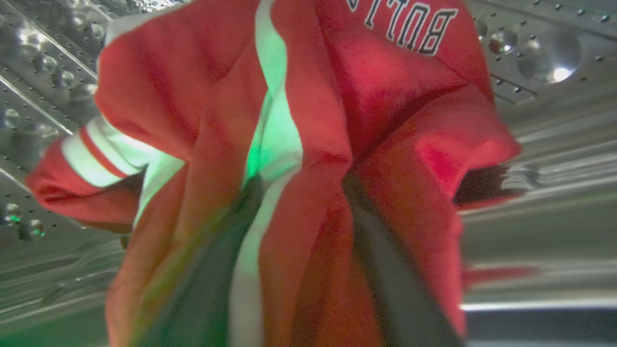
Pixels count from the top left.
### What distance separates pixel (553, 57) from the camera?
Approx. 234mm

